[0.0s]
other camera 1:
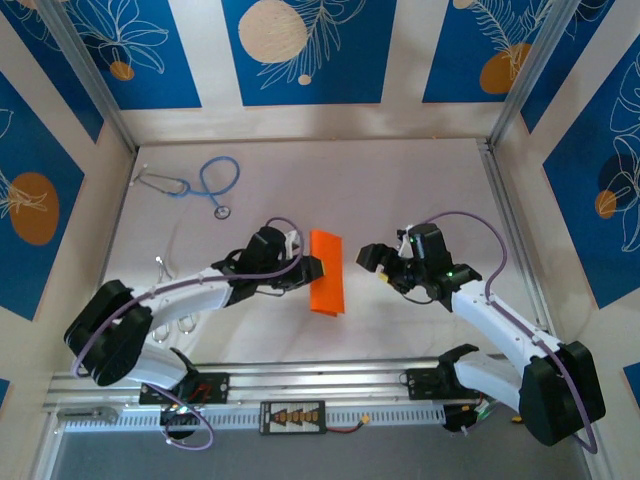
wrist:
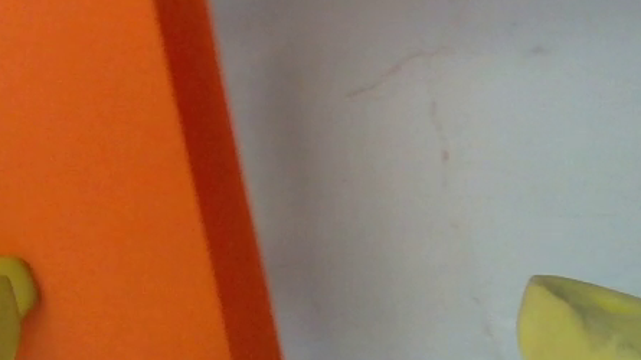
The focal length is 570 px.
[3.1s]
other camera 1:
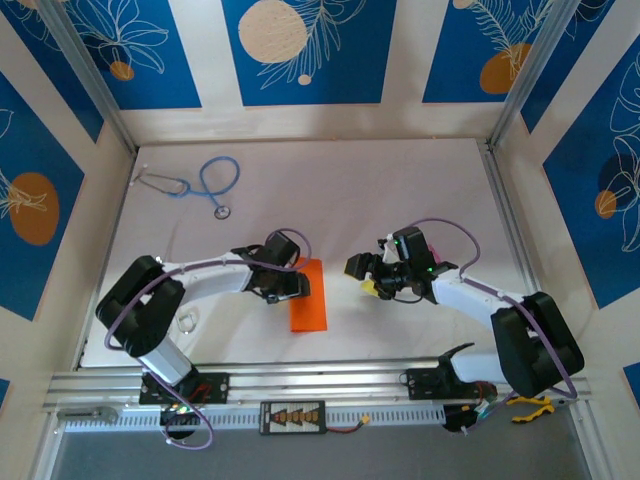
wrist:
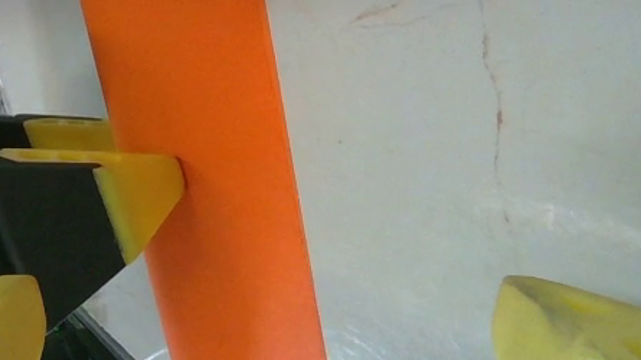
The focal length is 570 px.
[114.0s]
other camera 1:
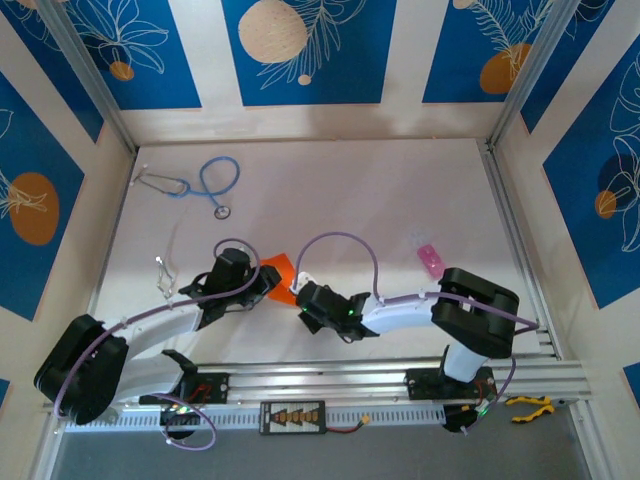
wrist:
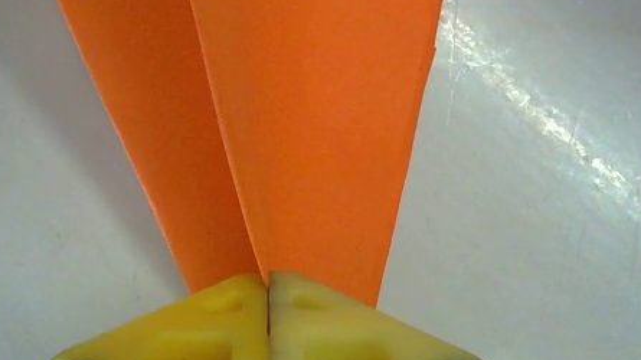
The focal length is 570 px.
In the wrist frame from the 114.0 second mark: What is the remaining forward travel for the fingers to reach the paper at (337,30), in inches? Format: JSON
{"answer_in": 1.7}
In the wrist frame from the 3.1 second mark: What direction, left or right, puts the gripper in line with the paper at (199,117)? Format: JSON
{"answer": "left"}
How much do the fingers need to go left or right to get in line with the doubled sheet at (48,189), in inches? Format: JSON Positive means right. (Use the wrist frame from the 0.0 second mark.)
{"right_in": -2.3}
